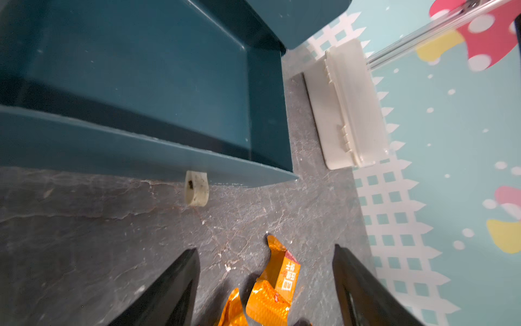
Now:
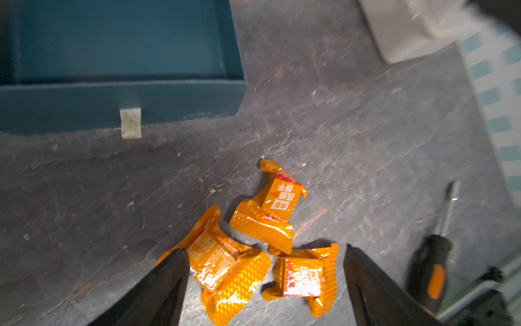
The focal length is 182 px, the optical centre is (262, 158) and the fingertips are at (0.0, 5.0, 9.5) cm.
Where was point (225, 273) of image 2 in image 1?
out of view
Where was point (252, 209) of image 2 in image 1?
[264, 291]
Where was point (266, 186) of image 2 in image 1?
[271, 264]
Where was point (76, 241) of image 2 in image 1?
out of view
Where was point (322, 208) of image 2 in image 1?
[301, 286]
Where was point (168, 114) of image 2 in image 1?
[211, 179]
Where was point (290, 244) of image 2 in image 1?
out of view
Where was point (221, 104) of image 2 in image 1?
[259, 181]
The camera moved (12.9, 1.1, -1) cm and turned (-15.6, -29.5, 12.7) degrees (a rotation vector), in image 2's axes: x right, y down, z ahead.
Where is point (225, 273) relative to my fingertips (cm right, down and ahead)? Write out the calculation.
In image 1: out of view, so can't triangulate
Depth by eye ≈ 16.7 cm
Right of the camera ≈ -3.4 cm
Down from the camera ≈ 9.9 cm
From the fingertips = (right, down, depth) − fingertips = (-3.4, 9.9, 16.7) − (0.0, 5.0, 9.5) = (-3.4, 4.9, 7.2) cm
Between the fingers? no
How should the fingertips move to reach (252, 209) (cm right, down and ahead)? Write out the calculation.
In image 1: (264, 291)
Lens distortion: small
With the camera's turn undone = (264, 291) rotated by (15.6, 29.5, -12.7) degrees = (386, 228)
Shift in x = 386 − 252 = 134 px
Pixels from centre = 386 − 262 = 124 px
Depth = (focal length × move right − pixels from centre × move ahead) / shift = (182 × 12.9 − 124 × (-1)) / 134 = (2347.8 − (-124)) / 134 = 2471.8 / 134 = 18.4 cm
Right of the camera ≈ -1.0 cm
Down from the camera ≈ 4.8 cm
From the fingertips = (right, down, depth) − fingertips = (-1.0, 4.8, 18.4) − (0.0, 5.0, 9.5) = (-1.0, -0.2, 8.9) cm
Between the fingers? no
